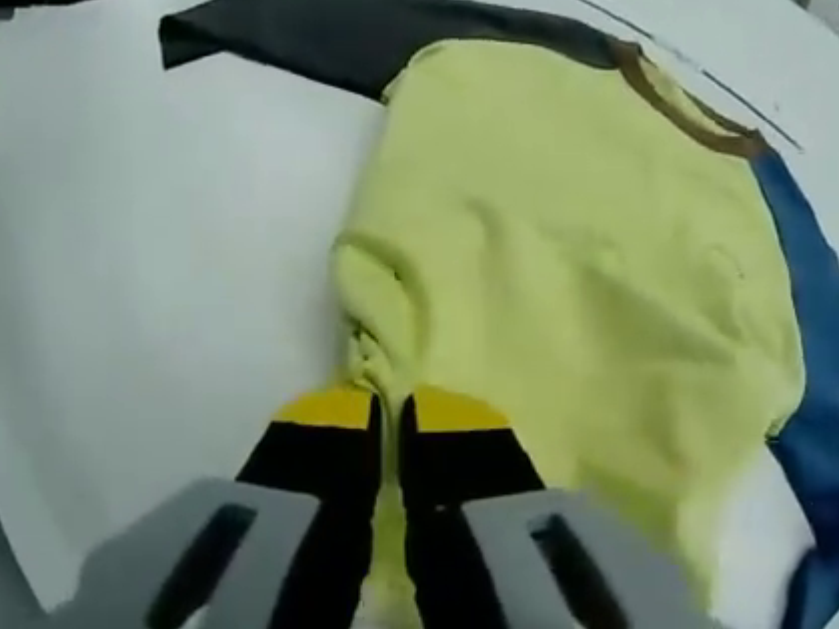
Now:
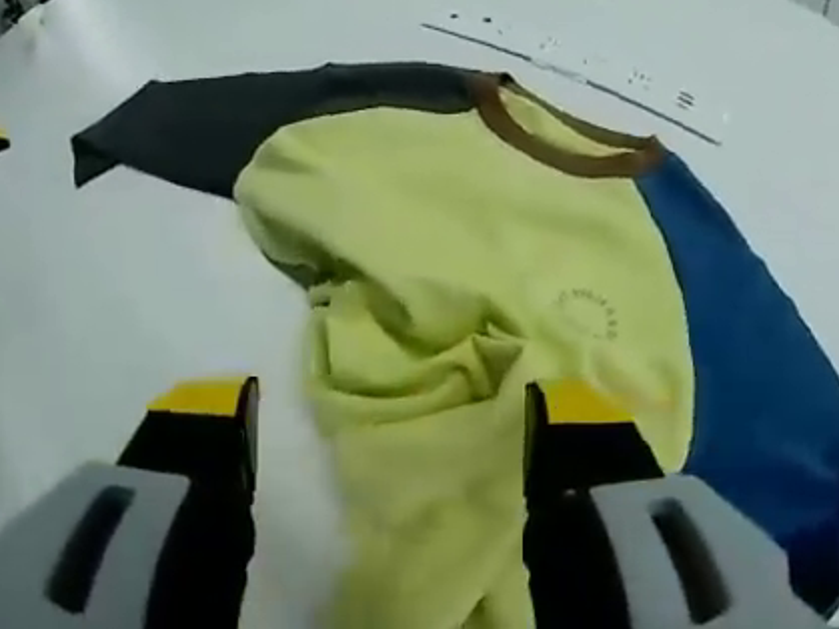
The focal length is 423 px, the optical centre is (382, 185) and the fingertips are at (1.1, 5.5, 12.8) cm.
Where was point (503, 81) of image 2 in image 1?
[638, 50]
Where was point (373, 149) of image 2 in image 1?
[525, 81]
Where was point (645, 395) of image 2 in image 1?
[771, 342]
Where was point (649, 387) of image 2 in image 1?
[773, 335]
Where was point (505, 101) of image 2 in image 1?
[644, 68]
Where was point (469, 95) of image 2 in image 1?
[612, 55]
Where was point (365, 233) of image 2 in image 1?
[519, 158]
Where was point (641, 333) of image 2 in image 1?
[761, 290]
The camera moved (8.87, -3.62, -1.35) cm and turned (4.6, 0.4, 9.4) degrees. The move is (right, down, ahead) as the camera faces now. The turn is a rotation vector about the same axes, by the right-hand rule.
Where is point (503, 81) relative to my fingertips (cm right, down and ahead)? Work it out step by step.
Same point in image 1: (638, 50)
Lens distortion: too large to triangulate
Estimated depth ≈ 30.2 cm
Right of the camera ≈ 9.1 cm
Down from the camera ≈ -7.9 cm
From the fingertips = (right, down, depth) − fingertips = (9.1, -7.9, 30.2) − (1.1, 5.5, 12.8) = (8.0, -13.4, 17.4) cm
Between the fingers? no
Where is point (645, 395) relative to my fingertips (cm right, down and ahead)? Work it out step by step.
Same point in image 1: (771, 342)
Lens distortion: too large to triangulate
Estimated depth ≈ 14.2 cm
Right of the camera ≈ 11.5 cm
Down from the camera ≈ 9.2 cm
From the fingertips = (right, down, depth) − fingertips = (11.5, 9.2, 14.2) − (1.1, 5.5, 12.8) = (10.4, 3.7, 1.4) cm
Between the fingers? no
